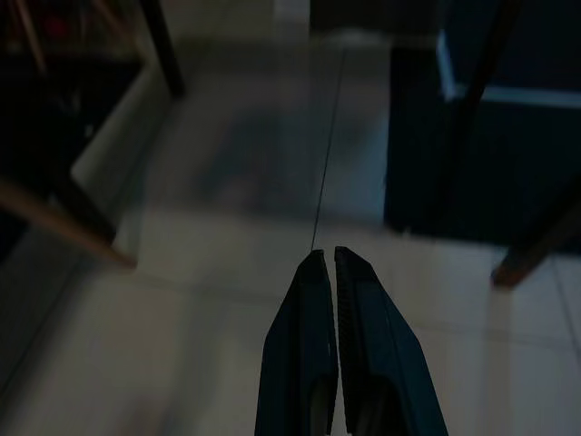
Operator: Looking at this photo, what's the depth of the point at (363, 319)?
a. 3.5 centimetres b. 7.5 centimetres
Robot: b
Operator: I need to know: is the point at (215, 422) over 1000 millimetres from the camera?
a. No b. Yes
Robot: a
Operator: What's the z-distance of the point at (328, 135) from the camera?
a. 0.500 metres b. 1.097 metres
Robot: b
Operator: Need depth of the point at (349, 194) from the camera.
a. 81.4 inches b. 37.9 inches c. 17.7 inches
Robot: b
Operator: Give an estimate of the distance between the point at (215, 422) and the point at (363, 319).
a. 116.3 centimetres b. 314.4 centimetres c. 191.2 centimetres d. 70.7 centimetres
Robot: d
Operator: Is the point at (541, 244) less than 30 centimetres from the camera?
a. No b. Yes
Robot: a
